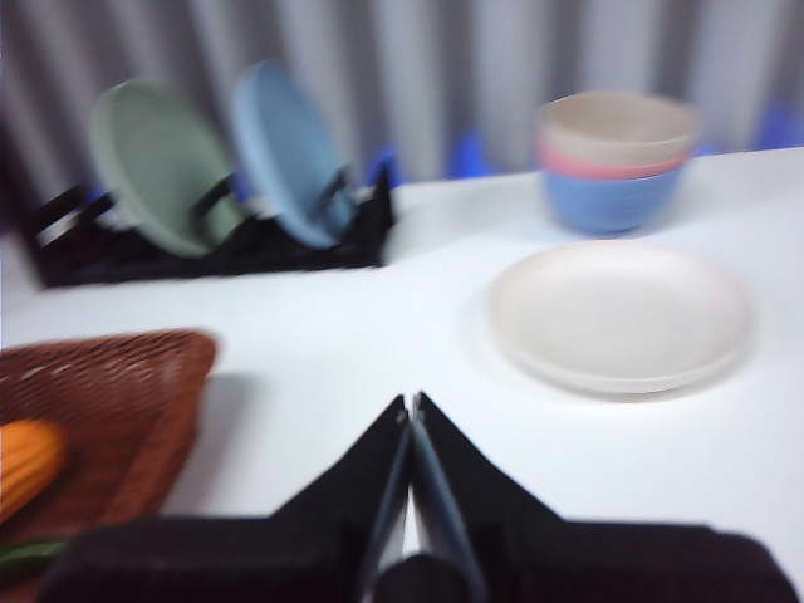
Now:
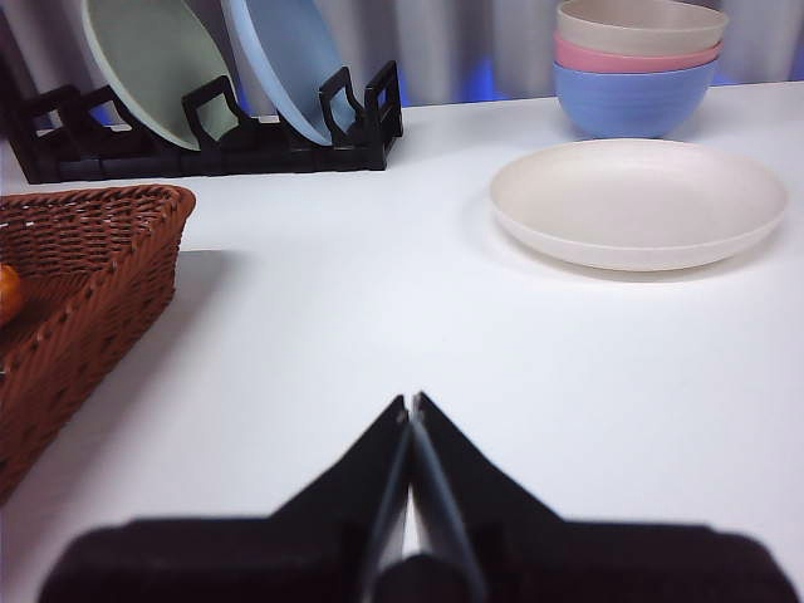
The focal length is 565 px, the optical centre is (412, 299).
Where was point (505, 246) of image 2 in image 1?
[505, 361]
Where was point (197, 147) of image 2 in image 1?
[205, 251]
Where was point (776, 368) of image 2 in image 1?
[757, 502]
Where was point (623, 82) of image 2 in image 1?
[603, 187]
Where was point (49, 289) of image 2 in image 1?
[82, 429]
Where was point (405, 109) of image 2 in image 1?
[396, 191]
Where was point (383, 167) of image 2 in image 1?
[382, 263]
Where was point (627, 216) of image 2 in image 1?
[615, 325]
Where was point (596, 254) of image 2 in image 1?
[590, 382]
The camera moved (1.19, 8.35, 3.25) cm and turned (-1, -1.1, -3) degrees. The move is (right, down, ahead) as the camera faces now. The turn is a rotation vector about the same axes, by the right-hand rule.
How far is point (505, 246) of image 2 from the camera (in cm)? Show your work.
In image 1: (505, 361)
Lens distortion: small
With the camera's turn undone = (505, 361) rotated by (1, 1.1, 3) degrees = (513, 356)
Disparity in y = 356 - 246 = 110 px
Pixels from centre = 356 - 299 = 57 px
Depth = (focal length · move down - pixels from centre · move ahead) / disparity = (565 · 8.35 - 57 · 3.25) / 110 = (4717.75 - 185.25) / 110 = 4532.5 / 110 = 41.2 cm
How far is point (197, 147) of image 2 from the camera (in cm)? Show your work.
In image 1: (205, 251)
Lens distortion: small
With the camera's turn undone = (205, 251) rotated by (1, 1.1, 3) degrees = (220, 231)
Disparity in y = 231 - 147 = 84 px
Pixels from centre = 231 - 299 = -68 px
Depth = (focal length · move down - pixels from centre · move ahead) / disparity = (565 · 8.35 - (-68) · 3.25) / 84 = (4717.75 - (-221)) / 84 = 4938.75 / 84 = 58.8 cm
